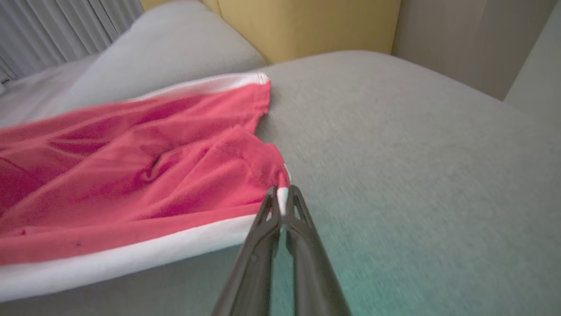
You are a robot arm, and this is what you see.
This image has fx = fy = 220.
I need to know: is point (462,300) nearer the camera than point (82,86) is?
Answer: yep
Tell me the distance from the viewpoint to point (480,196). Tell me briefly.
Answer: Approximately 151 millimetres.
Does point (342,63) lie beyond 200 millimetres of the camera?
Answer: yep
